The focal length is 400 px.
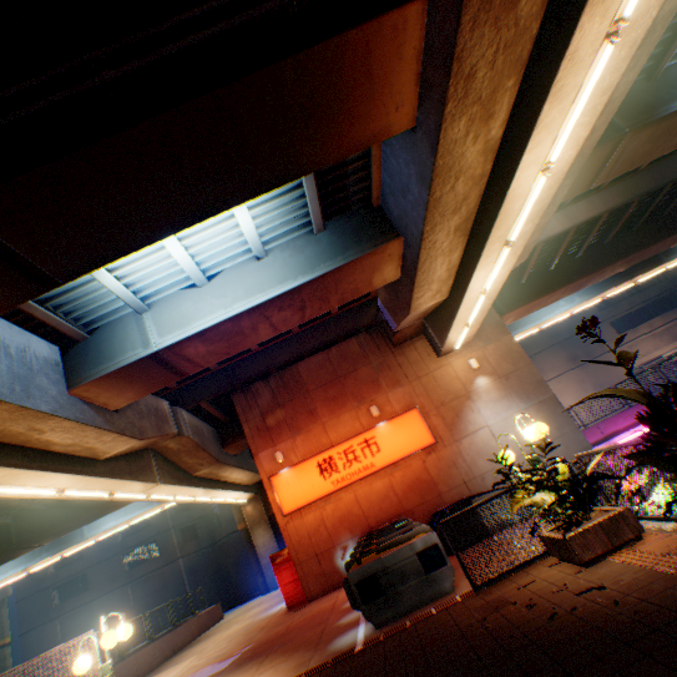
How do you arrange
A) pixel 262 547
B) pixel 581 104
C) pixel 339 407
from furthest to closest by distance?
pixel 262 547, pixel 339 407, pixel 581 104

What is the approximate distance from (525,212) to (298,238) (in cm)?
564

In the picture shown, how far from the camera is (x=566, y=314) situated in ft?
93.2

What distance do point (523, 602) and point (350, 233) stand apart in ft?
29.2

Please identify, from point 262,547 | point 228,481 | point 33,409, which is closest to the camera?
point 33,409

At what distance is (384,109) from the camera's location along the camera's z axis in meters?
7.19

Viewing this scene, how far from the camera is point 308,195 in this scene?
32.2 ft

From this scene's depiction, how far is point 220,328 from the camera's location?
1067cm

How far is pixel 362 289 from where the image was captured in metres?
12.4

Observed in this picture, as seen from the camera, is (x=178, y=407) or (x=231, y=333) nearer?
(x=231, y=333)

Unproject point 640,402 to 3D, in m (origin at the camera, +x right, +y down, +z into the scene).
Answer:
(2.70, 0.58, 3.68)

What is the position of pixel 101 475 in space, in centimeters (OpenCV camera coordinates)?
(-744, 430, 1201)

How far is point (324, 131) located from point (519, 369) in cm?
1356

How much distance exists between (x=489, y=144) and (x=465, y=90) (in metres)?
1.63

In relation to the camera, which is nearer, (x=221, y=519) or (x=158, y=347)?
(x=158, y=347)

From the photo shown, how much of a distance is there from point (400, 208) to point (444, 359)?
8.94 meters

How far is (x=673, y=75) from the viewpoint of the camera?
12.2 meters

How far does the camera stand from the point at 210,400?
18662mm

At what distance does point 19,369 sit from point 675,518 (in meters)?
12.3

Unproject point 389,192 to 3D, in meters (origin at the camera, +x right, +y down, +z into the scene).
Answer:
(1.27, -3.67, 10.34)

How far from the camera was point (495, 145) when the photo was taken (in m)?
8.03

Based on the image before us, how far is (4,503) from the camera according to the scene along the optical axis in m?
17.6

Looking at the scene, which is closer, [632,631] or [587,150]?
[632,631]
